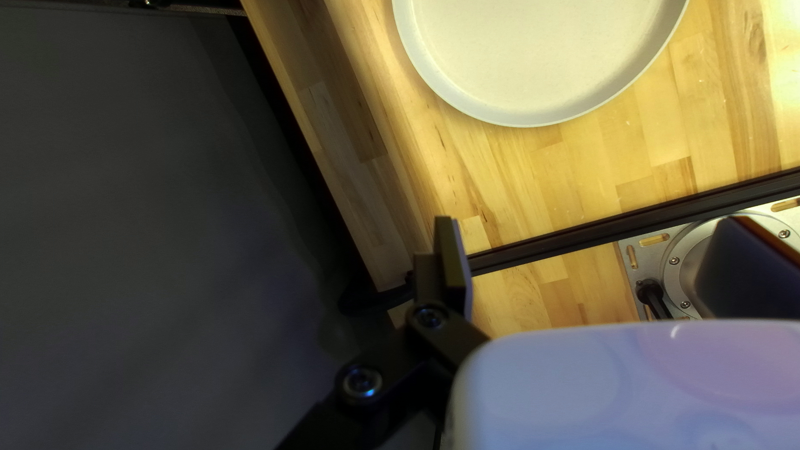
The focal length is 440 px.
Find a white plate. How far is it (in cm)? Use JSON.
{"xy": [526, 61], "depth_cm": 41.7}
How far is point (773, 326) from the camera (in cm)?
7.8
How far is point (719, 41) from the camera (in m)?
0.382
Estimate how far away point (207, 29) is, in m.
0.573
